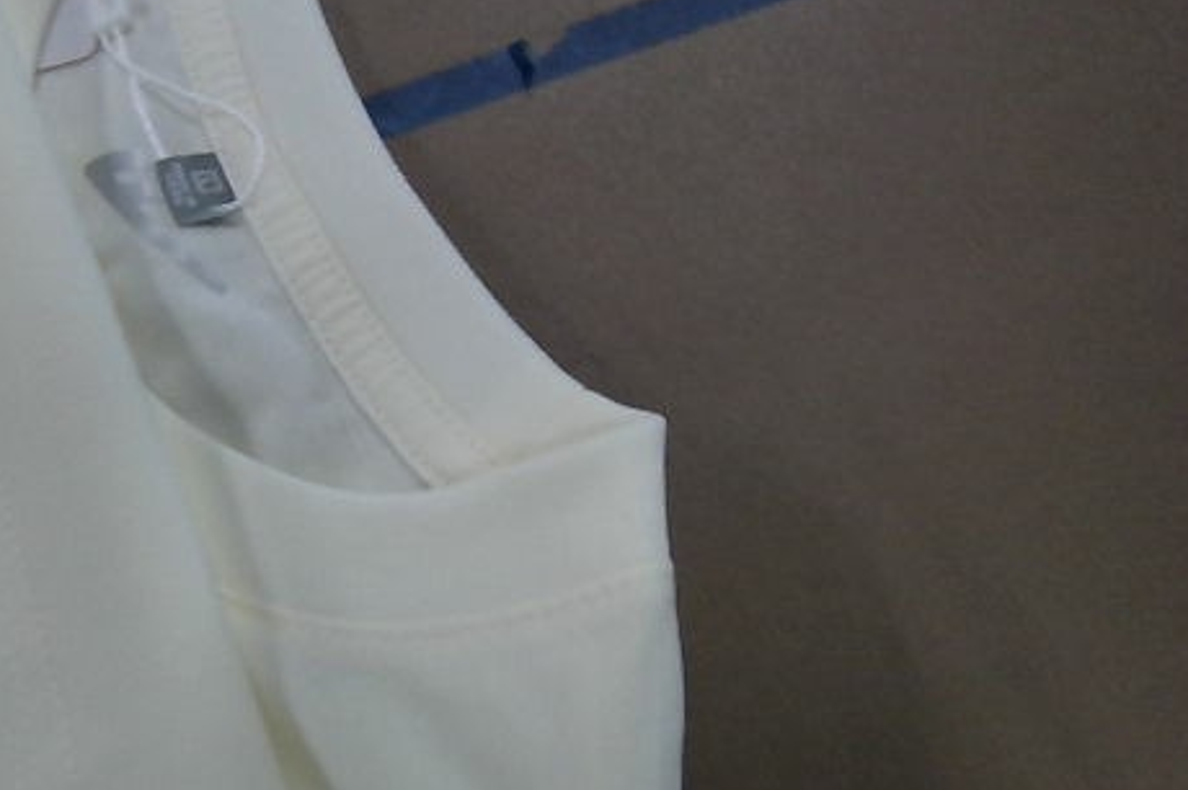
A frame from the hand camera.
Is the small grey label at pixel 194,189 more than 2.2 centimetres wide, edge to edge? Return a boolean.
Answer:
false
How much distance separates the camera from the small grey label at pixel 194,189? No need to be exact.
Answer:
23 centimetres
